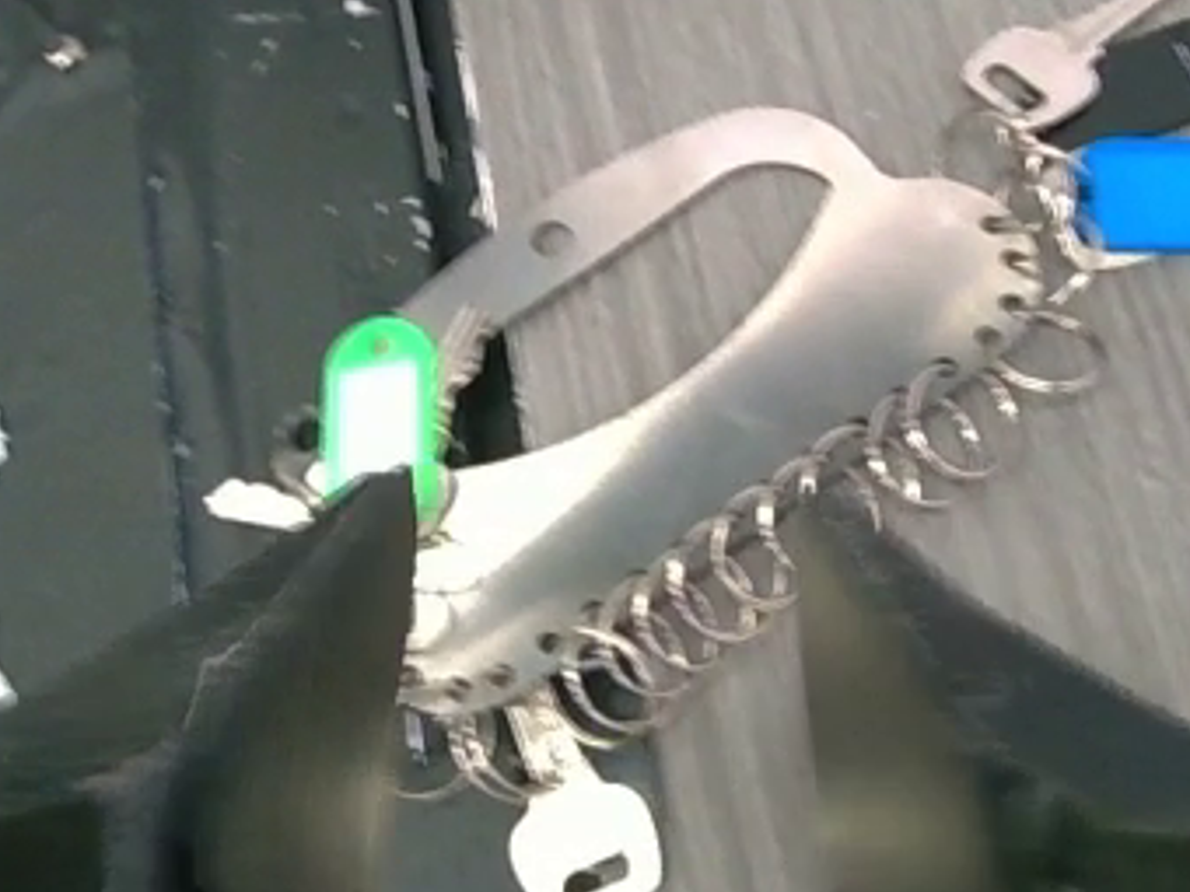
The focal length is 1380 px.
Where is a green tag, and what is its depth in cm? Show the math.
Pixel: (383, 369)
Endpoints: (323, 416), (435, 416)
Apparent size = 435 − 323 = 112 px
Physical size ≈ 2.3 cm
Distance from the camera = focal length × physical size / apparent size = 1380 × 2.3 / 112 = 28.3 cm
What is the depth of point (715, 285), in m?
0.277
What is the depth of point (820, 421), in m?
0.262
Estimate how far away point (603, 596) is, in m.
0.251
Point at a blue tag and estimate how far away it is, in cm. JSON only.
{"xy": [1160, 194], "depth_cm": 26.3}
